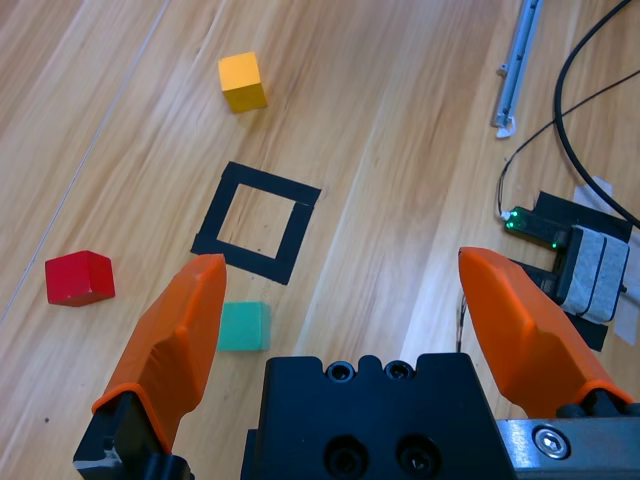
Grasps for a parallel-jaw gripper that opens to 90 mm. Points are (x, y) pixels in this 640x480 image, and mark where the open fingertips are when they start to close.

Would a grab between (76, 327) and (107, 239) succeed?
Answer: Yes

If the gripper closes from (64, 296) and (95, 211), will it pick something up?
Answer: No

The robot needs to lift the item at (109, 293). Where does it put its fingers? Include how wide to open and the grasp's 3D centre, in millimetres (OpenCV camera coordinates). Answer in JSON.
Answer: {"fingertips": [[82, 245], [89, 321]], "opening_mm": 77, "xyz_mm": [-225, 38, 377]}

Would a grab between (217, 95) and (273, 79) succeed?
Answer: Yes

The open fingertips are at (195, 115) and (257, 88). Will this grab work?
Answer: No

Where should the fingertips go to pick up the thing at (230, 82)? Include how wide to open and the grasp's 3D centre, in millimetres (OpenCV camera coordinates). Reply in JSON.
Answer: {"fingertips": [[218, 96], [273, 83]], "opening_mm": 61, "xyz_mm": [-78, -163, 418]}

